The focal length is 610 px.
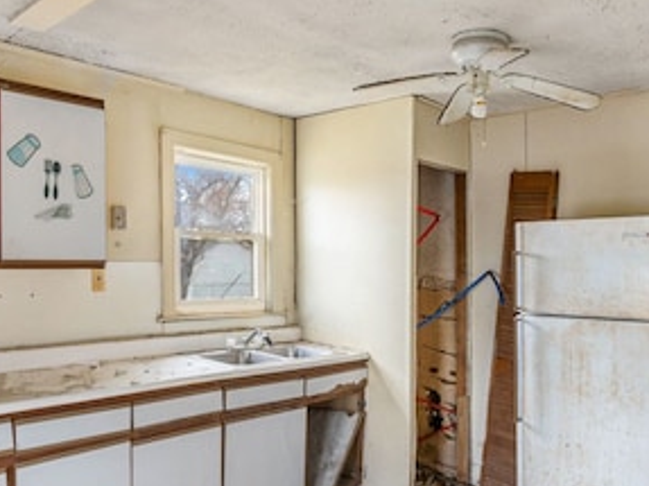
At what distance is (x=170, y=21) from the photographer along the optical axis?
2.68 m

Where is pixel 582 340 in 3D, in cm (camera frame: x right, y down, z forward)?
(125, 47, 285)

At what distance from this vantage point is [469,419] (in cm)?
400

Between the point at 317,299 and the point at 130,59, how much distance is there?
6.01ft

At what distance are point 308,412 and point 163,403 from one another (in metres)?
1.23

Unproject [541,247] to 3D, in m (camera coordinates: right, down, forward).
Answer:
(1.09, 0.03, 3.00)

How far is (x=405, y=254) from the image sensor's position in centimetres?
361

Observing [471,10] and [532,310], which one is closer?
[471,10]

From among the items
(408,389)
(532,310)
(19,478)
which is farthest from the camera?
(408,389)

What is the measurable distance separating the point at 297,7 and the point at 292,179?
6.24 ft

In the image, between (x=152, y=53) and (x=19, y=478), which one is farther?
(x=152, y=53)

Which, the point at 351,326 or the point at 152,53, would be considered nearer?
the point at 152,53

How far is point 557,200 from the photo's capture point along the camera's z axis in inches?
146

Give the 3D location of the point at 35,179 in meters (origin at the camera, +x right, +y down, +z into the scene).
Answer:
(-1.30, -0.28, 2.92)

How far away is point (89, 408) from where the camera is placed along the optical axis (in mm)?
2616

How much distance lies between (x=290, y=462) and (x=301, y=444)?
0.12 m

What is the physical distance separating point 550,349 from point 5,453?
7.96 ft

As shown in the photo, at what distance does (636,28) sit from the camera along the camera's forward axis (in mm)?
2571

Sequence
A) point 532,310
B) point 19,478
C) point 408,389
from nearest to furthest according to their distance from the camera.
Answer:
point 19,478 < point 532,310 < point 408,389

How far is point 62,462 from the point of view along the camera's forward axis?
8.32ft

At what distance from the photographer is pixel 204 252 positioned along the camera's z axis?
3911 millimetres

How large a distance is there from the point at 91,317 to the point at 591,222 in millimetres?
2584

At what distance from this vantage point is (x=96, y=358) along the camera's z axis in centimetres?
328
